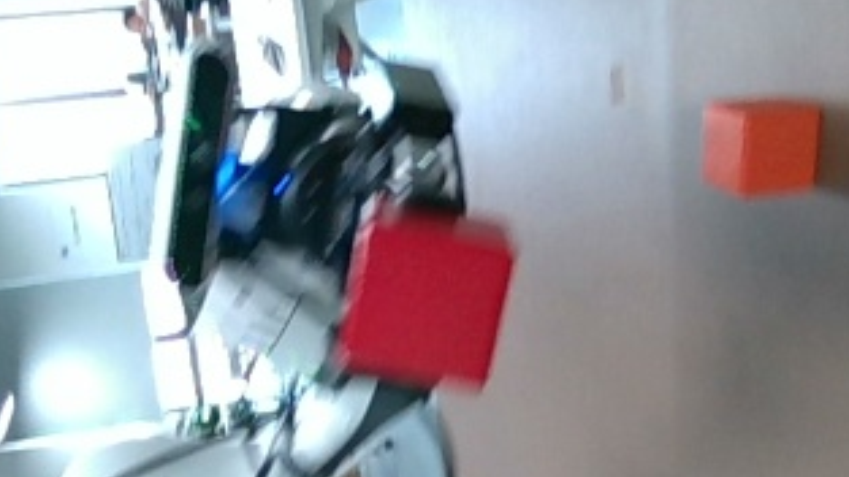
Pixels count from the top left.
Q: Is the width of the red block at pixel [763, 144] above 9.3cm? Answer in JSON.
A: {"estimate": false}
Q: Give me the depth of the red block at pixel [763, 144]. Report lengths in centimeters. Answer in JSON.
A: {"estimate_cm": 59.8}
